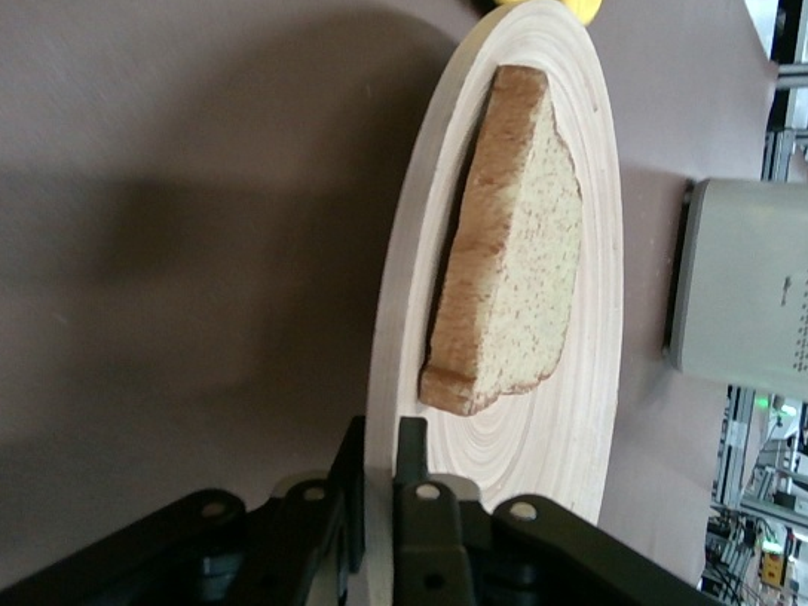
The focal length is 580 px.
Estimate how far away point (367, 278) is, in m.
0.245
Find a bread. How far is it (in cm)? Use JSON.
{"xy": [514, 250], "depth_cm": 17.7}
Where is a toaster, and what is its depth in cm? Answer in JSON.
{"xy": [765, 287], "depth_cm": 63.9}
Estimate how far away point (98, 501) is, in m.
0.164
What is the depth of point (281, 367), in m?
0.212
